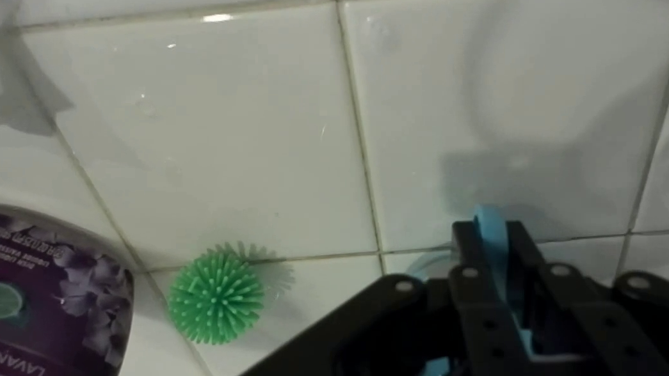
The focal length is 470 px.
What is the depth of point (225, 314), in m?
0.19
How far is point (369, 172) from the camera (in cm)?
18.4
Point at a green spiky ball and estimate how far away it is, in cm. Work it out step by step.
Pixel: (214, 300)
Edge pixels: (189, 264), (239, 334)
Apparent span = sqrt((239 - 189)^2 + (334 - 264)^2) = 86 px
True span: about 3.6 cm
Depth = focal length * true span / apparent span = 470 * 3.6 / 86 = 19.7 cm
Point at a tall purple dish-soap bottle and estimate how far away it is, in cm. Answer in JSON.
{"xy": [61, 277], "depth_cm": 18.4}
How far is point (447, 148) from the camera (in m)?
0.18
